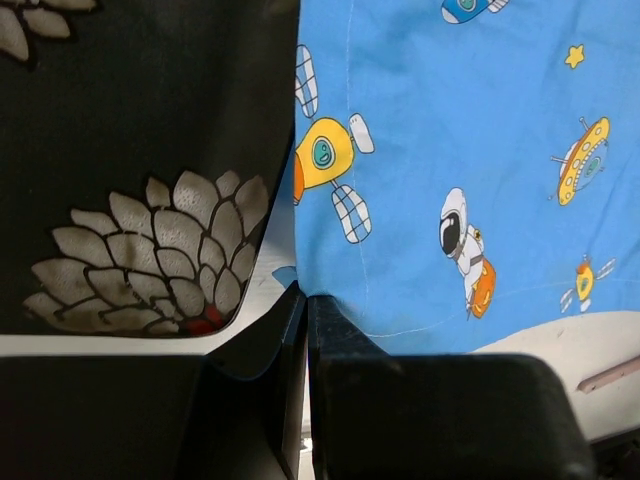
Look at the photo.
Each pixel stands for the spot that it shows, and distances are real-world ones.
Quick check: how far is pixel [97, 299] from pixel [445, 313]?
Roughly 18 centimeters
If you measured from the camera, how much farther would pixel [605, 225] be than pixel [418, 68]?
Roughly 12 centimeters
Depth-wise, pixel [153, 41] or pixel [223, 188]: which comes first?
Pixel [153, 41]
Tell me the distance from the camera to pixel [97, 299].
Roughly 15 centimeters
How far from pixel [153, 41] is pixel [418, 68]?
Roughly 11 centimeters
